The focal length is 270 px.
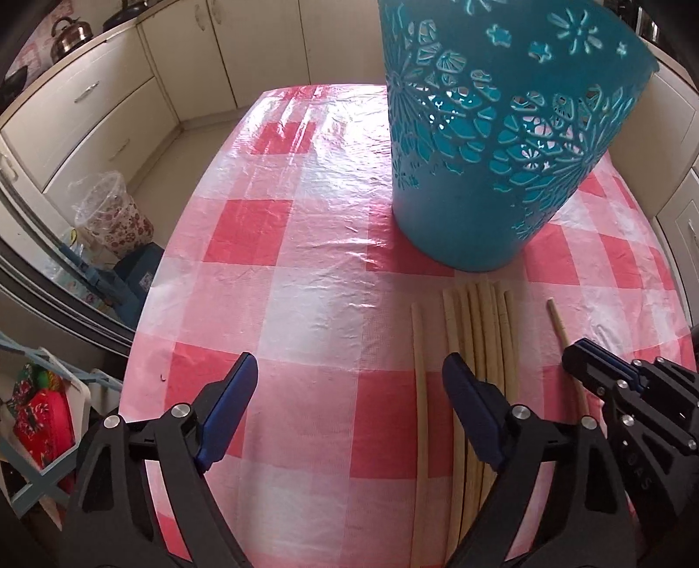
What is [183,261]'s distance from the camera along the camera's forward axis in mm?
163

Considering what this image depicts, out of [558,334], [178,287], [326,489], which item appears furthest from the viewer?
[178,287]

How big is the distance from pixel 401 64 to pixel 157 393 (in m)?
0.20

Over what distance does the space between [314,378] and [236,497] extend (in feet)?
0.27

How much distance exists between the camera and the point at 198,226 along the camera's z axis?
0.18m

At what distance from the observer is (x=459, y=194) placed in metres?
0.10

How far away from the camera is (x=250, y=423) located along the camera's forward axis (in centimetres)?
11.8

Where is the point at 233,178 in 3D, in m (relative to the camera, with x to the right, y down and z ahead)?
(-0.095, -0.087, 0.197)

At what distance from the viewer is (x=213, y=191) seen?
0.19 meters

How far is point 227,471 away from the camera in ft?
0.34

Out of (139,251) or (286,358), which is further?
(139,251)

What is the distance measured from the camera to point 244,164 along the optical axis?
0.675 feet

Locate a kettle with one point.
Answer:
[70, 37]

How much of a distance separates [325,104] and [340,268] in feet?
0.70

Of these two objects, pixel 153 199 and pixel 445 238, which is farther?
pixel 153 199

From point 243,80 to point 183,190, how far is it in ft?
1.81

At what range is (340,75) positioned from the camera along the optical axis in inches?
33.12

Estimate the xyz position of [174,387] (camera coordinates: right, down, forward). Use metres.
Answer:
(-0.101, 0.060, 0.124)
